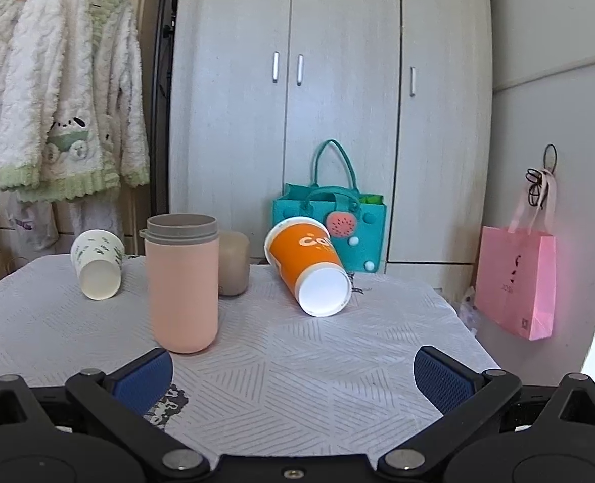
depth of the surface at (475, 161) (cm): 117.1
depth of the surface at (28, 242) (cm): 119.6
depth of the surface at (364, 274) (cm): 54.3
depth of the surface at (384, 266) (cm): 123.0
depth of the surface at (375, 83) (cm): 108.3
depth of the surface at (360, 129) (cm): 111.6
